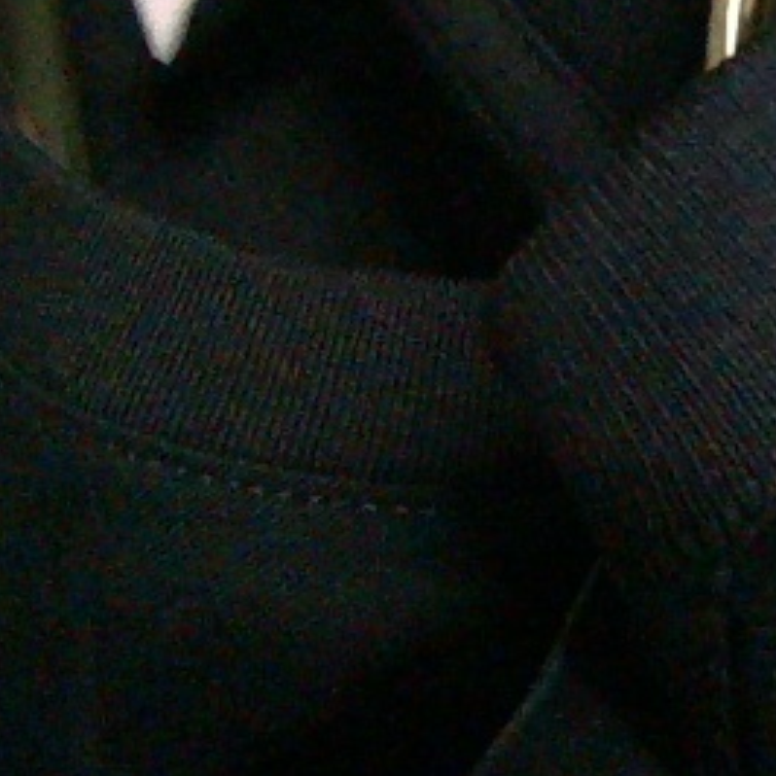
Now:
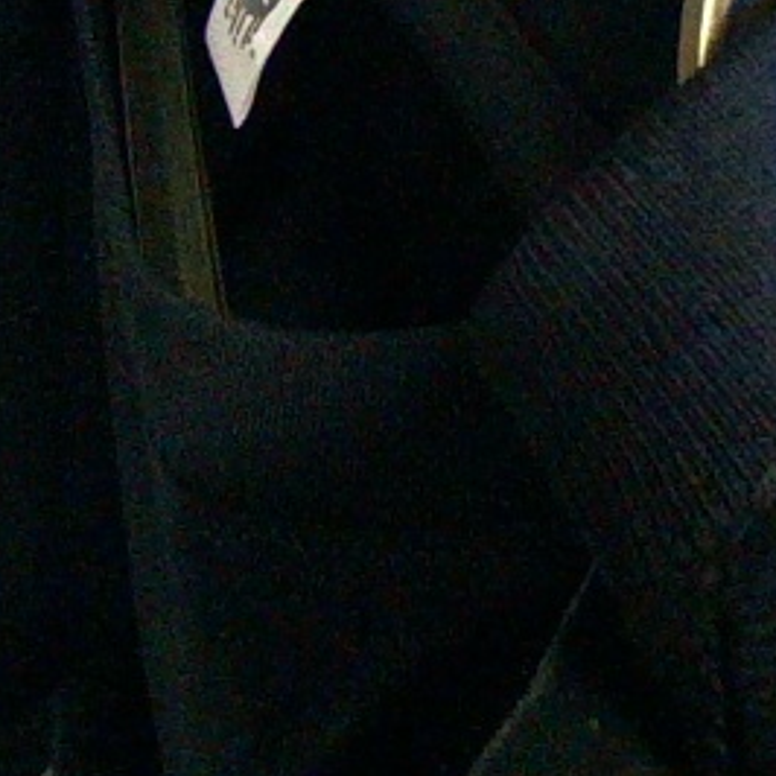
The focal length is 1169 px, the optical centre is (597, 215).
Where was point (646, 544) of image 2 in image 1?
on the gripper
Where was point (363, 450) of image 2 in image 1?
on the gripper
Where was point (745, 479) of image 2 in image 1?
on the gripper
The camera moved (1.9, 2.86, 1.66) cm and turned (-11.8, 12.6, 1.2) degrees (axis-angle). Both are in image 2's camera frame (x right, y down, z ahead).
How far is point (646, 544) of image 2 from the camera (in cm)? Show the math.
Match in image 1: it moves with the camera, so can't triangulate
Depth by eye ≈ 6.5 cm
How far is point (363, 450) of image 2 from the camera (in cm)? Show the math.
Match in image 1: it moves with the camera, so can't triangulate
Depth by eye ≈ 9.4 cm
